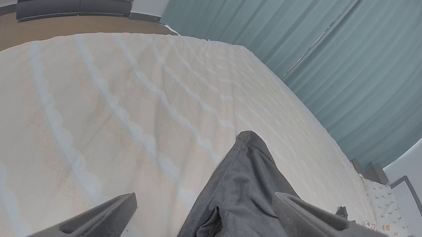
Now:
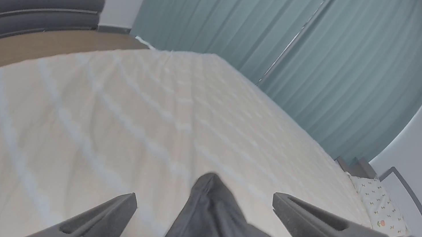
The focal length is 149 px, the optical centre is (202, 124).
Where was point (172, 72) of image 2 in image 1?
[211, 57]
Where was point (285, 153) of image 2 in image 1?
[303, 138]
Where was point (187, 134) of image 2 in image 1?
[228, 104]
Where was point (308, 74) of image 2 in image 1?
[331, 73]
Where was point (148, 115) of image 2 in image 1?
[200, 87]
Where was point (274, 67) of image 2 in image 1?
[299, 63]
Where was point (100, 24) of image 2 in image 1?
[132, 11]
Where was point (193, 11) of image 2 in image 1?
[222, 4]
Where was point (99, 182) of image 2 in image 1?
[173, 122]
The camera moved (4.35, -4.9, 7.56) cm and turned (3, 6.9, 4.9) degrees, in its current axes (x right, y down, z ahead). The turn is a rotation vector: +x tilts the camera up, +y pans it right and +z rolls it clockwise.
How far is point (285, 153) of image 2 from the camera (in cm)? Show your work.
Match in image 1: (303, 138)
Lens distortion: too large to triangulate
Depth ≈ 46.4 cm
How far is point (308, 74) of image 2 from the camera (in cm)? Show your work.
Match in image 1: (331, 73)
Lens distortion: too large to triangulate
Depth ≈ 112.2 cm
